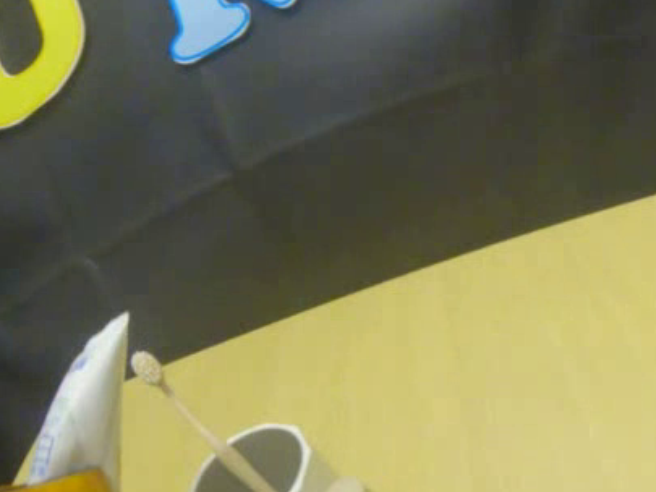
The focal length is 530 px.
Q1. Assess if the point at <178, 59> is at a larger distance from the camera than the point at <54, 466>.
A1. Yes

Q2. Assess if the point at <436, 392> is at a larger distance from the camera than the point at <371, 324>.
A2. No

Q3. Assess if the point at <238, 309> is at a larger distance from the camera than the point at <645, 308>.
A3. Yes

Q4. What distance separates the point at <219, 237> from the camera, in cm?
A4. 65.3cm

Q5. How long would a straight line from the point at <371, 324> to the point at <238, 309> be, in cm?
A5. 23.3cm

